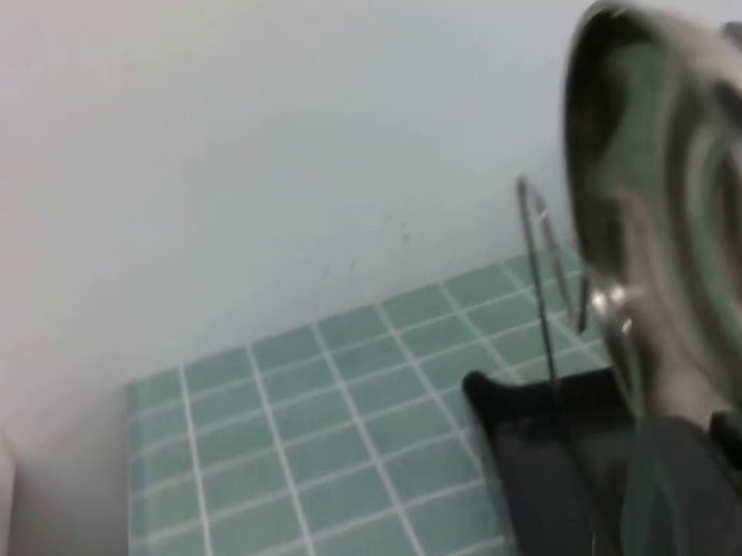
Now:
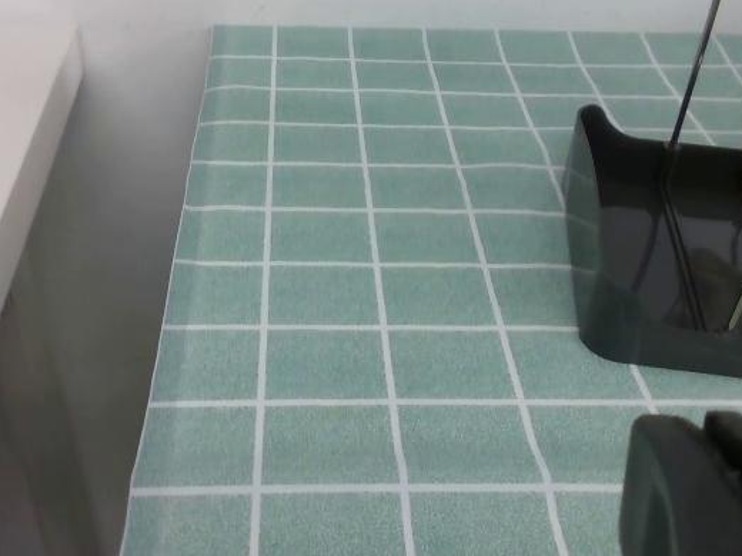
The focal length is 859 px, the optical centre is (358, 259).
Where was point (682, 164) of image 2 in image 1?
[568, 391]
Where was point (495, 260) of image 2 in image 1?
[435, 554]
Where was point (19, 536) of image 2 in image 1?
out of view
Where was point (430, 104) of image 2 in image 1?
[338, 400]
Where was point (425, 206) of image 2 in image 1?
[358, 515]
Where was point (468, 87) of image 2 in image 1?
[367, 369]
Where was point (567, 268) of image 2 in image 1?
[500, 541]
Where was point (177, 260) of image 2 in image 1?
out of view
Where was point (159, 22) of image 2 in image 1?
[73, 398]
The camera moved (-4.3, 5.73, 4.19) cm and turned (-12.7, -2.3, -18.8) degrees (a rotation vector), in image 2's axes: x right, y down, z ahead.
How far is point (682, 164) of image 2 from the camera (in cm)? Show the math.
In image 1: (568, 391)
Lens distortion: small
Without the rotation = (568, 391) rotated by (12.7, 2.3, 18.8) degrees = (578, 269)
Disparity in y = 269 − 164 = 105 px
Pixels from centre = 269 − 259 = 10 px
Depth = (focal length × move down − pixels from centre × move ahead) / disparity = (859 × 5.73 − 10 × 4.19) / 105 = (4922.07 − 41.9) / 105 = 4880.17 / 105 = 46.5 cm
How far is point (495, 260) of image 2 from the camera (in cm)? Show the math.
In image 1: (435, 554)
Lens distortion: small
Without the rotation = (435, 554) rotated by (12.7, 2.3, 18.8) degrees = (400, 371)
Disparity in y = 371 − 260 = 111 px
Pixels from centre = 371 − 259 = 112 px
Depth = (focal length × move down − pixels from centre × move ahead) / disparity = (859 × 5.73 − 112 × 4.19) / 111 = (4922.07 − 469.28) / 111 = 4452.79 / 111 = 40.1 cm
